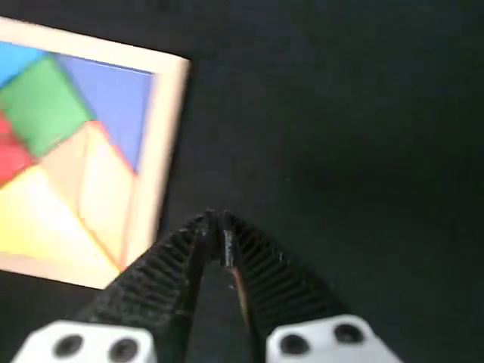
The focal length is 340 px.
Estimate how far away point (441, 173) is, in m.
0.167
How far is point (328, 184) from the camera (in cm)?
17.0
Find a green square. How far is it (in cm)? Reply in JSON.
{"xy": [44, 109], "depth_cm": 16.3}
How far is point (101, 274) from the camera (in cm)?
17.9
